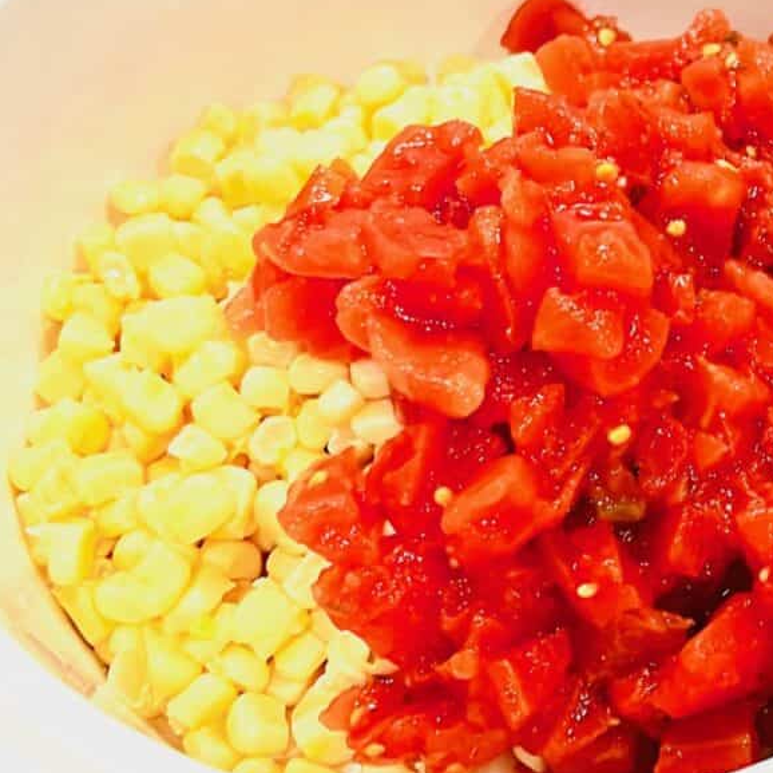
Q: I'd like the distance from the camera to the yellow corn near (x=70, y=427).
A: about 29.8 cm
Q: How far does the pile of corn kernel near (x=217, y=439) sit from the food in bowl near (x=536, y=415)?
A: about 5.3 cm
